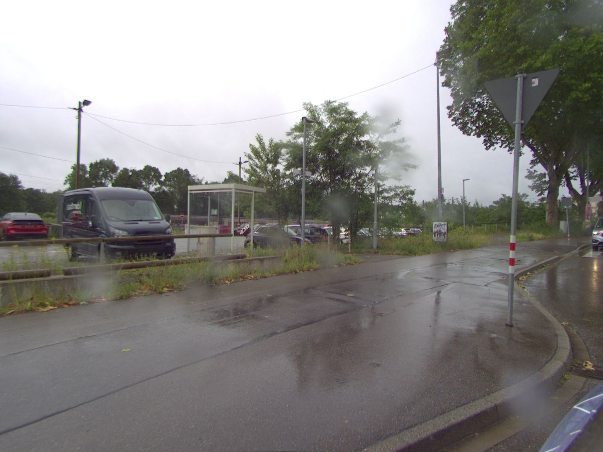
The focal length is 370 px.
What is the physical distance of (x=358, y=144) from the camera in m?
17.1

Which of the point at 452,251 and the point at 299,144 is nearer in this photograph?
the point at 452,251

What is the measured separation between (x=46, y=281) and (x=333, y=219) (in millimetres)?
13862

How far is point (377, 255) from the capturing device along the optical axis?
13.4 metres

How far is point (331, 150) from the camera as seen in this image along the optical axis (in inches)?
652

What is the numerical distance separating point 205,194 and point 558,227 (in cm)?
3117

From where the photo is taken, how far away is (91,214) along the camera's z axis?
11.1 meters

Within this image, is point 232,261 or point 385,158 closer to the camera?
point 232,261

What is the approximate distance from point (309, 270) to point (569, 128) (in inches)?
1340

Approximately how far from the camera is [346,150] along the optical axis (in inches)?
622

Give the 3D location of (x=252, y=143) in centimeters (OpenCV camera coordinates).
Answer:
(-233, -372, 1748)

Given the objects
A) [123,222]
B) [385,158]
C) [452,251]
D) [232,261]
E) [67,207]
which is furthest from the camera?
[385,158]

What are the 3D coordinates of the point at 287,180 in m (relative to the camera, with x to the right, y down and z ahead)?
(-0.65, -2.04, 17.47)

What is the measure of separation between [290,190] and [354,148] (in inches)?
130

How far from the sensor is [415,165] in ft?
62.6

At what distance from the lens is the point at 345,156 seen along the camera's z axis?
54.5 feet

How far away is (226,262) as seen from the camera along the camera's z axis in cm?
861

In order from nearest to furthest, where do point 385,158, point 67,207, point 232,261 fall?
point 232,261, point 67,207, point 385,158

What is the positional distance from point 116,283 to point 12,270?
1.49 metres

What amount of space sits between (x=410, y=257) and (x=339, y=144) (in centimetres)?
562

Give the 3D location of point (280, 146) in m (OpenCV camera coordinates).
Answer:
(-0.93, -3.35, 16.42)

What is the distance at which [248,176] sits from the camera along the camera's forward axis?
1663 centimetres

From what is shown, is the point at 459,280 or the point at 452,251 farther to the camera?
the point at 452,251
